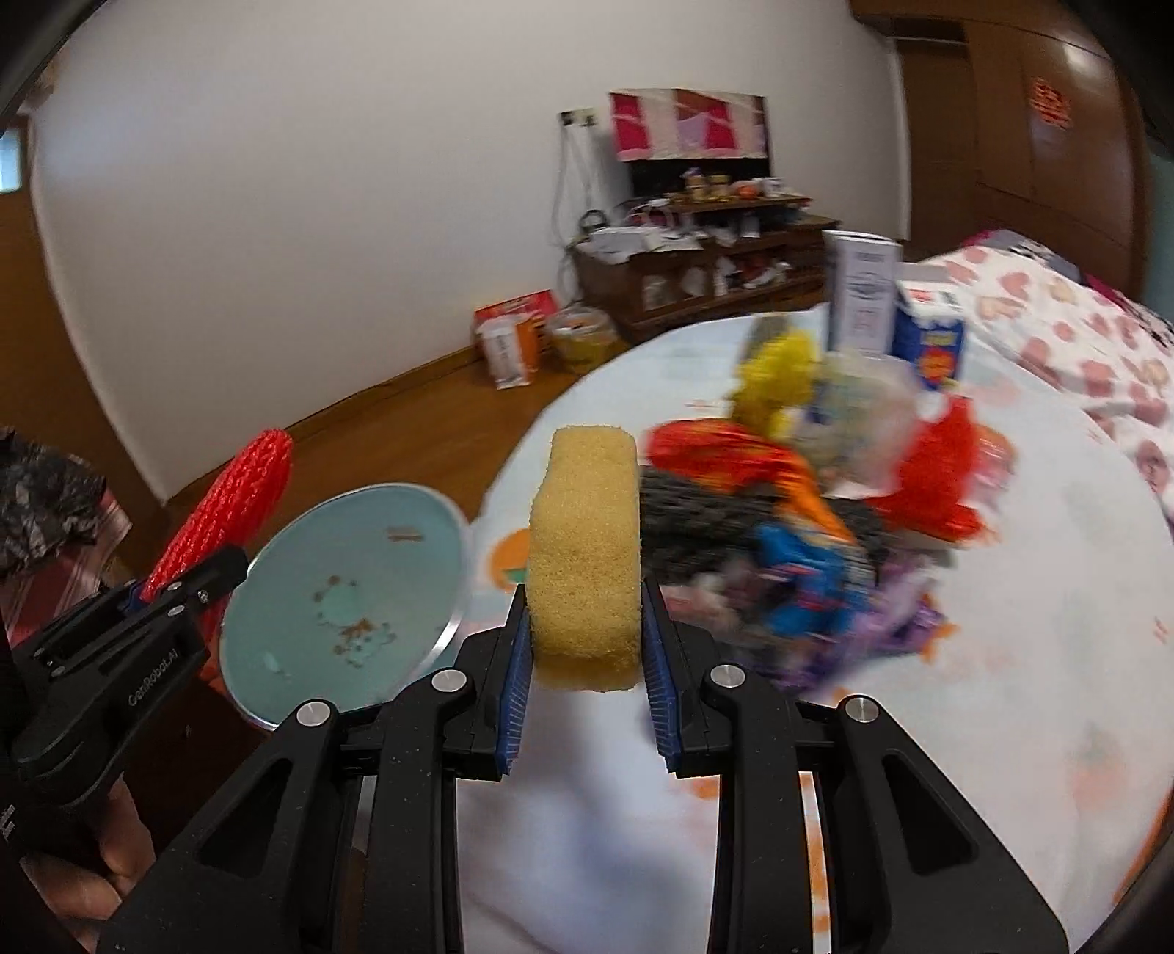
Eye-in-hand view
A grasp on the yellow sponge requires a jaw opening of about 28 millimeters.
